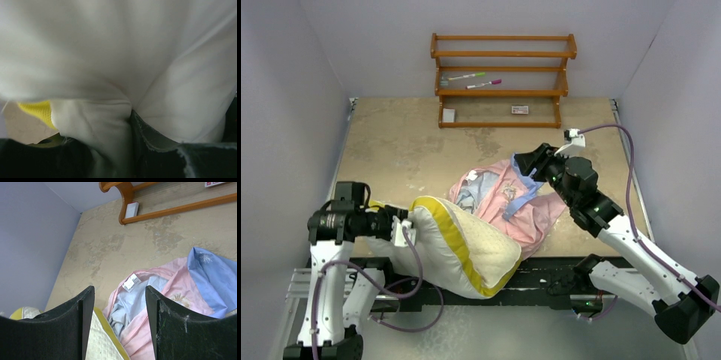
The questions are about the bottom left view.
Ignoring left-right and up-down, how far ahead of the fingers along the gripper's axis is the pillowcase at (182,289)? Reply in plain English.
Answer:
119 mm in the pointing direction.
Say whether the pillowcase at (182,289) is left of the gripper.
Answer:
no
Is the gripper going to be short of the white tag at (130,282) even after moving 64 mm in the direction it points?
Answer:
yes
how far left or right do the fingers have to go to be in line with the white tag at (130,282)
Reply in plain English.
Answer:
It comes to 29 mm to the right.
